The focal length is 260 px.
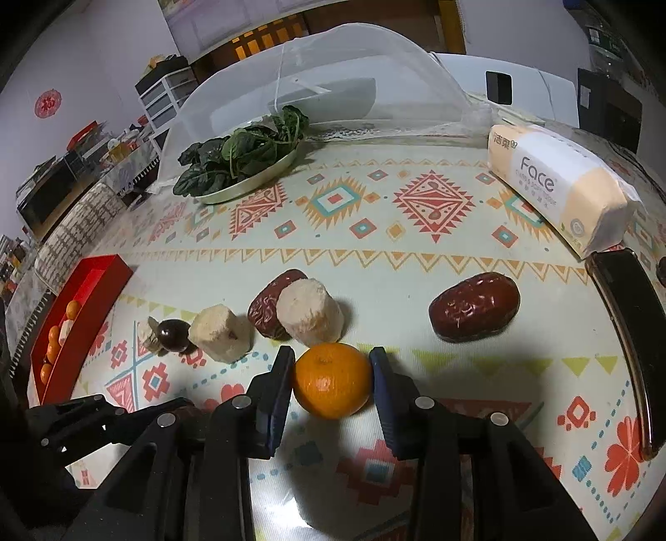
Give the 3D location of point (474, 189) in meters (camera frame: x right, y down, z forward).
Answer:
(0.136, -0.091, 0.198)

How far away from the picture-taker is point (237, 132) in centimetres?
27.9

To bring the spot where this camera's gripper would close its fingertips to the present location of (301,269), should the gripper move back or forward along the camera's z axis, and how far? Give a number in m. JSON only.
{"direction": "forward", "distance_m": 0.057}

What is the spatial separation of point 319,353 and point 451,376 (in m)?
0.07

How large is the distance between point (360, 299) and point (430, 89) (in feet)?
0.98

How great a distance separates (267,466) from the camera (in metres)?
0.11

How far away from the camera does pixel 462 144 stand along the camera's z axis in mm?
259

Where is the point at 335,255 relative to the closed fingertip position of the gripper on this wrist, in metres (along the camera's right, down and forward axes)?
(0.004, -0.060, 0.058)

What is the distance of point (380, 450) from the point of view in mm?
100

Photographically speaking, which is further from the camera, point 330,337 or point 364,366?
point 330,337

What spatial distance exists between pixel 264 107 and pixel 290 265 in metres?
0.41

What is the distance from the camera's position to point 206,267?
0.728ft

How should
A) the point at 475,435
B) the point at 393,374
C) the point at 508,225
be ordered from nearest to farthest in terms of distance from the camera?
the point at 475,435 < the point at 393,374 < the point at 508,225

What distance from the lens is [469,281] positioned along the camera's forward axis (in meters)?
0.12

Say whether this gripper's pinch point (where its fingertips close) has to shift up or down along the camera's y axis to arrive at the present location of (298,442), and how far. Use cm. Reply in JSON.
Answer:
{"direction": "down", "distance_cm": 4.2}

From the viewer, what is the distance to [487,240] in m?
0.16

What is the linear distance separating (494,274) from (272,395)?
4.63 inches

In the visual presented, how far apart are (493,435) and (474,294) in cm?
7.0

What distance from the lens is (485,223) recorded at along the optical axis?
0.17 meters

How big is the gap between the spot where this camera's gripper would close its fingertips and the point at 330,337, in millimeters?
11

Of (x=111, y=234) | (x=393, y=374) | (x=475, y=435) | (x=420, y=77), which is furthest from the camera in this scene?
(x=111, y=234)

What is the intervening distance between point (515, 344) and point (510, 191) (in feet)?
0.53

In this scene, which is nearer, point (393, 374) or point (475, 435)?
point (475, 435)

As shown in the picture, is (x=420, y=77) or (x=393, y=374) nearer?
(x=393, y=374)

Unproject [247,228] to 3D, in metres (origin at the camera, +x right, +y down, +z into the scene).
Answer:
(-0.081, -0.058, 0.243)

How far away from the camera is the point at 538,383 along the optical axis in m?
0.09

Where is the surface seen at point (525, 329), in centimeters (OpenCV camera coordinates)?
(11.2, 2.4, 11.3)
